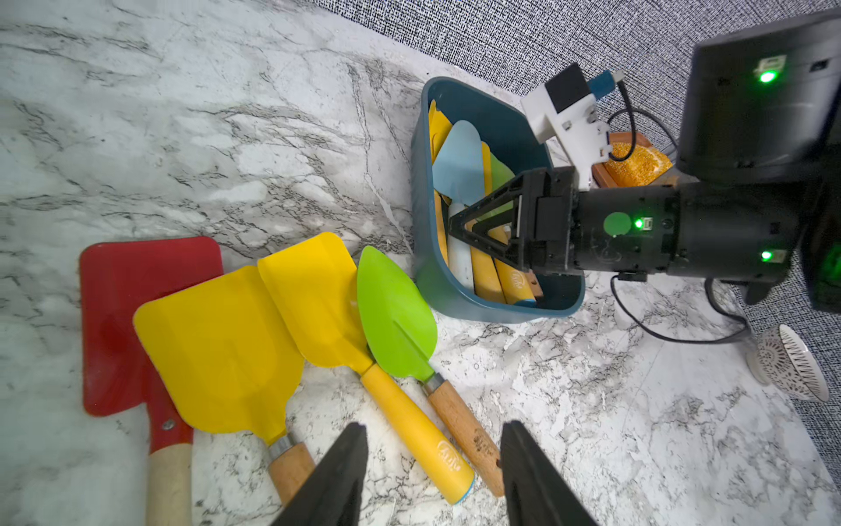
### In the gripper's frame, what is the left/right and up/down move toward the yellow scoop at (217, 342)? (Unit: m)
left: 0.125, then down: 0.027

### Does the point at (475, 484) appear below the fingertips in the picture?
yes

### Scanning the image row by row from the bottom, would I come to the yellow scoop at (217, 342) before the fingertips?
no

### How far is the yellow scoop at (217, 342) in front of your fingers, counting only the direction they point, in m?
0.074

